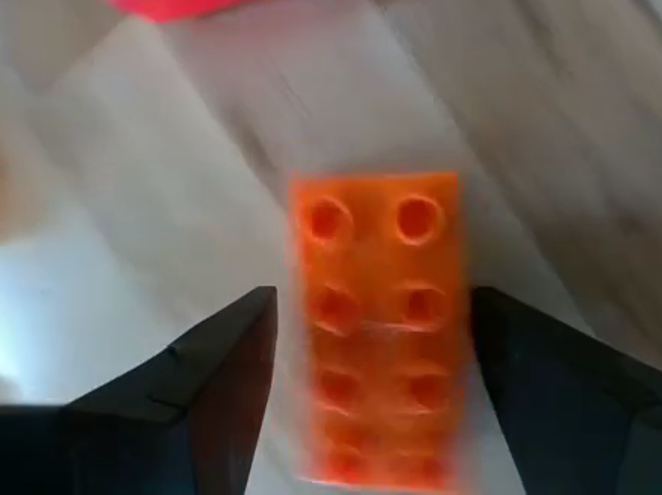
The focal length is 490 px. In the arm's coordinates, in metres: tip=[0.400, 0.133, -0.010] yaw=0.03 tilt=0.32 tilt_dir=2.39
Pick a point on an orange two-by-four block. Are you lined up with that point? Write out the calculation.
Orange two-by-four block: pixel (377, 227)
Going straight down, the gripper lands at: (384, 312)
Gap right in the image ≈ 0.002 m
Gap up in the image ≈ 0.021 m
Image right, in the arm's axes = (cos(yaw), sin(yaw)) = (cos(0.03), sin(0.03)) = (1.000, 0.030)
Image up, in the arm's axes = (-sin(yaw), cos(yaw)) = (-0.030, 1.000)
Move = gap right * image right + gap up * image up = 0.002 * (1.000, 0.030) + 0.021 * (-0.030, 1.000) = (0.001, 0.021) m
New position = tip + move = (0.400, 0.133) + (0.001, 0.021) = (0.401, 0.154) m
Length of the move = sqrt(0.001^2 + 0.021^2) = 0.021 m
Lined up (within 0.02 m)? 0.021 >= 0.02, so no
